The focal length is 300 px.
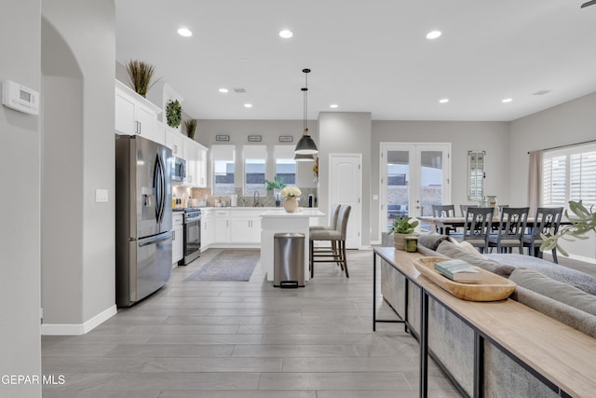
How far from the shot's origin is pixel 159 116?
4996mm

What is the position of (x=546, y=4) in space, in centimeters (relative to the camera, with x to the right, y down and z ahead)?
(241, -189, 292)

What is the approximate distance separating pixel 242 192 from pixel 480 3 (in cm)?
561

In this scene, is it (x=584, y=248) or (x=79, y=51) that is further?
(x=584, y=248)

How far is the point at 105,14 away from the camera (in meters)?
2.78

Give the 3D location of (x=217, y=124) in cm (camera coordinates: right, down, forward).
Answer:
(-195, -181, 727)

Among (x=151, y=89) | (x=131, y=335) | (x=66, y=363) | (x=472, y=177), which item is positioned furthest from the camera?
(x=472, y=177)

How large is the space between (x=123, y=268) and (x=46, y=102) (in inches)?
63.4

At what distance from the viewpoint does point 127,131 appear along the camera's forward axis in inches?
133

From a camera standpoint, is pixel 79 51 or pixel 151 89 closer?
pixel 79 51

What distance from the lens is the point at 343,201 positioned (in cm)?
659

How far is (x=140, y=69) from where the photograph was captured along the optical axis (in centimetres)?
371

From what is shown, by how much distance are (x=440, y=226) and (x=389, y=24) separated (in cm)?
302

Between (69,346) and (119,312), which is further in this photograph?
(119,312)

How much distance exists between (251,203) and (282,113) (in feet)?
7.29

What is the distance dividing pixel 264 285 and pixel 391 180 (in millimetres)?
4619

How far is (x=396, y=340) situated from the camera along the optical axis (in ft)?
7.74

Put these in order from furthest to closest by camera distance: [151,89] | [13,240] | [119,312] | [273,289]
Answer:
[151,89]
[273,289]
[119,312]
[13,240]

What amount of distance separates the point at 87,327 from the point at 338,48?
395 centimetres

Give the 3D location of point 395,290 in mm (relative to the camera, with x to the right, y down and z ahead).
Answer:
(931, 873, 2869)

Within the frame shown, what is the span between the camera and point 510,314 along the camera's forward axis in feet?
3.66

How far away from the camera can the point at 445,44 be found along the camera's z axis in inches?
145

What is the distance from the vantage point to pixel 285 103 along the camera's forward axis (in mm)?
5996
